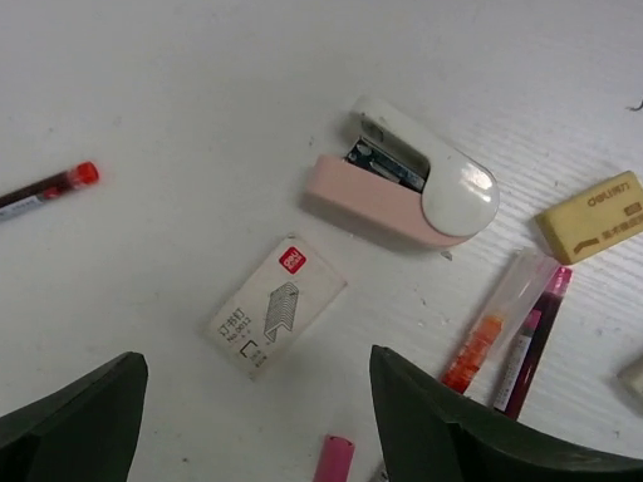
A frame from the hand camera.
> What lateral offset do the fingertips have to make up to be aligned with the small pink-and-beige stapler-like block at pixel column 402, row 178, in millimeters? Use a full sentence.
Centering the tool tip on the small pink-and-beige stapler-like block at pixel column 402, row 178 calls for a sideways translation of 52 millimeters to the right.
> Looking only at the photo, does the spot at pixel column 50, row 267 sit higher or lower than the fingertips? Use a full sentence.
The spot at pixel column 50, row 267 is higher in the photo.
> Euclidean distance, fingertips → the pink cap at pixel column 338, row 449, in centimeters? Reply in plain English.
Straight-line range from the fingertips to the pink cap at pixel column 338, row 449: 7.5 centimeters.
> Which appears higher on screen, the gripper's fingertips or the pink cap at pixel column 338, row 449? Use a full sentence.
The gripper's fingertips are higher in the photo.
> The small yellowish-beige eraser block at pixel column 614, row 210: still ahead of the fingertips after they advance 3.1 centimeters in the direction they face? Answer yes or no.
Yes.
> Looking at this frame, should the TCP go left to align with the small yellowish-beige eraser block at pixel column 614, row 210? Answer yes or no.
No.
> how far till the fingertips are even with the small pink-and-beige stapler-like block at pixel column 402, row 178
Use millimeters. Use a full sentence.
Counting only the direction the gripper points, the small pink-and-beige stapler-like block at pixel column 402, row 178 is ahead of the jaw tips by 67 millimeters.
